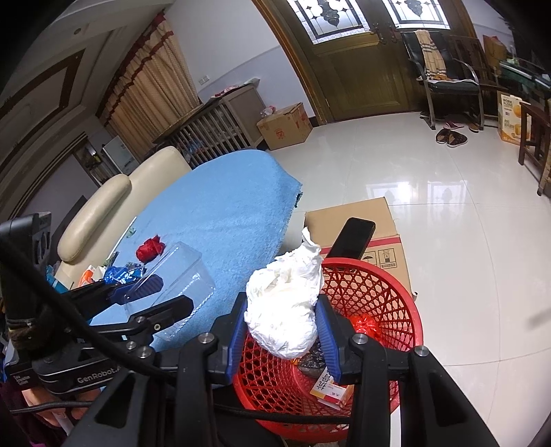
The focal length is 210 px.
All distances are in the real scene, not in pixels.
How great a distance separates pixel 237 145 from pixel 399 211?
1835mm

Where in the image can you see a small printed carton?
(331, 387)

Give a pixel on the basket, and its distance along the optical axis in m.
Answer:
(389, 309), 0.246 m

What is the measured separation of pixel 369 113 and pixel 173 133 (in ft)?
7.889

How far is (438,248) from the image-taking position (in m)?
0.757

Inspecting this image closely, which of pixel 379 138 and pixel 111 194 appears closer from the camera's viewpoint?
pixel 111 194

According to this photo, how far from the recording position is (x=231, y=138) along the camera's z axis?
2.081 metres

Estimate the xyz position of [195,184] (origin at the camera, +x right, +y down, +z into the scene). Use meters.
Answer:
(-0.293, -0.202, 0.679)

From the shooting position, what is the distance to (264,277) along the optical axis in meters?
0.113

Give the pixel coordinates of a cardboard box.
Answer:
[339, 220]

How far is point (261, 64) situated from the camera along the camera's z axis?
181.4cm

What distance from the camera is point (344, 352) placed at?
6.9cm

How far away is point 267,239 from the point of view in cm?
31.7

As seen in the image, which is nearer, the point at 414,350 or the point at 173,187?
the point at 414,350

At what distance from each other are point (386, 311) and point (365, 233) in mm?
224

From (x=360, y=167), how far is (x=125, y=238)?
1.518 meters

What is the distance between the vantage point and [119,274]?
0.394 metres

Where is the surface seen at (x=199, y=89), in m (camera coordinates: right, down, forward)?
(-1.120, -2.146, 2.255)

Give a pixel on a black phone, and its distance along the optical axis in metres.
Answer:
[355,237], 0.445 metres

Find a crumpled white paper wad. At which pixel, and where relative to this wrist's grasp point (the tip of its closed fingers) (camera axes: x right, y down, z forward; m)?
(284, 306), offset (0.002, -0.004, -0.025)

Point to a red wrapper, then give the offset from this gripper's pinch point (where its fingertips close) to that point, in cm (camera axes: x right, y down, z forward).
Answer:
(363, 323), offset (12.9, 9.0, 16.2)

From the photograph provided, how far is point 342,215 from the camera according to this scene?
0.511m

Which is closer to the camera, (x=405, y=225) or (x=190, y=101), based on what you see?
(x=405, y=225)
